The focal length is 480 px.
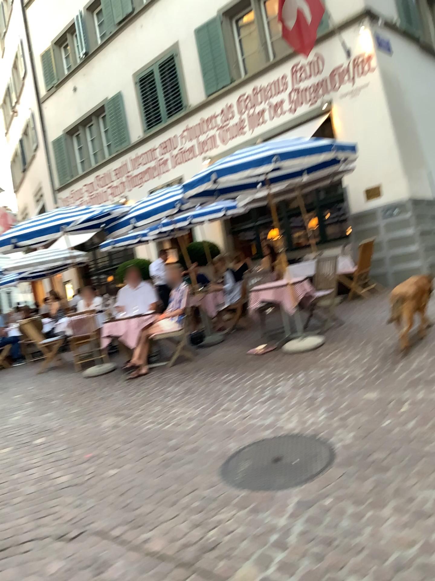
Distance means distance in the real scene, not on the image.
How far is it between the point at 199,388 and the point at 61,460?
155 cm

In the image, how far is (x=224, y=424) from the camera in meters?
3.76

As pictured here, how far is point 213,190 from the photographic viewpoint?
4699mm

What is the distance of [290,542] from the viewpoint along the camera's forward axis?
84.1 inches

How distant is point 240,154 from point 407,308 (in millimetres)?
2161

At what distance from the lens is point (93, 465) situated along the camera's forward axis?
356 cm

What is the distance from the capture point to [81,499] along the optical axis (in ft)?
10.0

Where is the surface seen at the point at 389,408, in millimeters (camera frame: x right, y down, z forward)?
(1193, 855, 3328)

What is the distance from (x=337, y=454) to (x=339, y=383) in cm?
129

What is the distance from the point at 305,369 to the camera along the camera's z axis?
4.69 metres

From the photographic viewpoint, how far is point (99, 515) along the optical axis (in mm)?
2816

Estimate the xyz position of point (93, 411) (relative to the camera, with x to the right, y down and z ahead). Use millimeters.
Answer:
(-1254, 1283, 4902)

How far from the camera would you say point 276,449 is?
10.2 feet

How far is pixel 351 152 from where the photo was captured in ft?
15.4

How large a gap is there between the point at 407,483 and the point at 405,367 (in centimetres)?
177

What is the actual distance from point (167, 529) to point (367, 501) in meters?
1.01

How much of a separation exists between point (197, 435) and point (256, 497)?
3.67 feet

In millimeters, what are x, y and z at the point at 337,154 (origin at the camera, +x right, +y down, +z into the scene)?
(1136, -1215, 4531)
